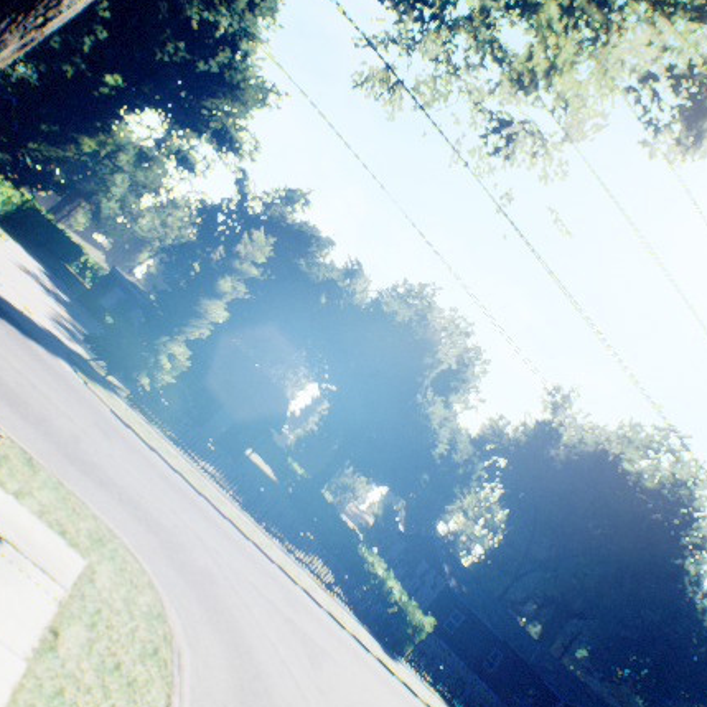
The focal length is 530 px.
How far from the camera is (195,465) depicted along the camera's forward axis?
2260 cm

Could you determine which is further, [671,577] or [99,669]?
[671,577]

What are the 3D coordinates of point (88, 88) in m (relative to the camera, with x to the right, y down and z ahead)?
(-20.82, -20.93, 42.20)

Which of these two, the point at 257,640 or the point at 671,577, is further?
the point at 671,577

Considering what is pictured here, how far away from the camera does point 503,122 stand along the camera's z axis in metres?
9.15

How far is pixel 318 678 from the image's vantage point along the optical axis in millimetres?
13389

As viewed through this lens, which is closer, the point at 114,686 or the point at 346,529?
the point at 114,686

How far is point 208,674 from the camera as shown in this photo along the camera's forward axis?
8900 mm

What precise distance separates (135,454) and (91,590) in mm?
9295

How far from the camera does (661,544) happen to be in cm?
5437

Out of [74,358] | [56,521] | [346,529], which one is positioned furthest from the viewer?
[346,529]

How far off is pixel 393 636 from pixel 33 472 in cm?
2135

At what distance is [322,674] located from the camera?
13819 mm

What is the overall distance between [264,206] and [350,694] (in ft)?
176

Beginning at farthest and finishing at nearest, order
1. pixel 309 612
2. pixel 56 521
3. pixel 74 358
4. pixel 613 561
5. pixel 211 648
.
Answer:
pixel 613 561 → pixel 74 358 → pixel 309 612 → pixel 211 648 → pixel 56 521

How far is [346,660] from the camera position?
1721cm

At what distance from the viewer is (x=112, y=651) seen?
23.3 ft

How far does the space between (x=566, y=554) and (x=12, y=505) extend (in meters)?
63.8

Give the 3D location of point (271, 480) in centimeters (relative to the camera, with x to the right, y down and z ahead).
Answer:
(-718, 1123, 4719)

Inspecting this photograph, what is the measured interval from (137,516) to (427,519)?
6146 centimetres

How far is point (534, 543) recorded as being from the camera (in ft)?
224

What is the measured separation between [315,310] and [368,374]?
11.2 metres

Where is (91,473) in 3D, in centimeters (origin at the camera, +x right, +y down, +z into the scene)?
(-586, 270, 1216)
